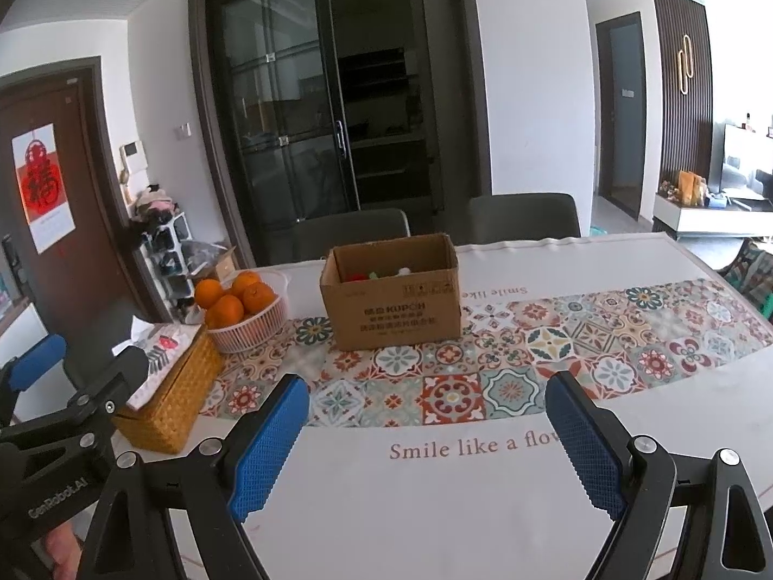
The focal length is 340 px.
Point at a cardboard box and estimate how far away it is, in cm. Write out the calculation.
Position in the image: (393, 313)
Edges: (323, 301), (458, 285)
Apparent size = √((458 - 323)² + (301 - 285)²) = 136 px
True size ≈ 23.1 cm
Distance = focal length · true size / apparent size = 340 · 23.1 / 136 = 57.8 cm
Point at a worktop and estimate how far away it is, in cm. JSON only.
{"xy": [474, 518], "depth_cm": 32.8}
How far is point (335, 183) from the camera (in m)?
1.80
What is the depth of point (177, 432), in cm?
41.4
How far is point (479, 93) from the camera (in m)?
1.45
